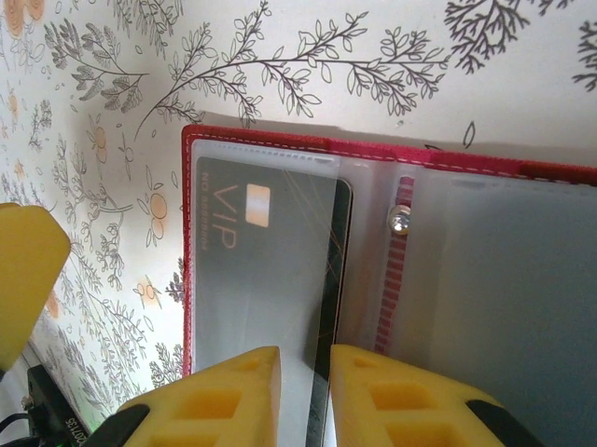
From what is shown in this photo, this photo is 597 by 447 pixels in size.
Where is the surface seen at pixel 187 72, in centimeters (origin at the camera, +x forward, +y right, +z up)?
(12.7, -4.0, 5.3)

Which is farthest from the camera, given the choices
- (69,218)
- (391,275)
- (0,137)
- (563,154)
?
(0,137)

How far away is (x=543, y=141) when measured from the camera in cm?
6.5

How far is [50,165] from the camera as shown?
229 mm

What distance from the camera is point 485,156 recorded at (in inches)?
2.74

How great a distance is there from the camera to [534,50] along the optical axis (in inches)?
2.53

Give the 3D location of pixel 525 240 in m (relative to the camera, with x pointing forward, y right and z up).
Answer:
(0.067, 0.042, -0.003)

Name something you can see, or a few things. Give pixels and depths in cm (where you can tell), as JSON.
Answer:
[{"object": "card holder", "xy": [504, 279], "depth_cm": 7.0}, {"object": "snap stud", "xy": [400, 219], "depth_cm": 8.1}, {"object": "clear sleeve", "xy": [266, 154]}]

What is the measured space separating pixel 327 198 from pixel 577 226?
5.0 cm

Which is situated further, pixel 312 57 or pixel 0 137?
pixel 0 137

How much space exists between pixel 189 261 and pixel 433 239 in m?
0.086

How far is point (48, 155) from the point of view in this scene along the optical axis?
0.749 ft

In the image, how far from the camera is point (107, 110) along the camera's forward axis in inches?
6.67

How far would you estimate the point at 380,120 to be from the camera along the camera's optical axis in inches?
3.34

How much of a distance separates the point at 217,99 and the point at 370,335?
8.7 centimetres

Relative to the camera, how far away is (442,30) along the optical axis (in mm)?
73

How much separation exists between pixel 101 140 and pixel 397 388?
0.575ft

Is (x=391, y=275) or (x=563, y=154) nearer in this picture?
(x=563, y=154)
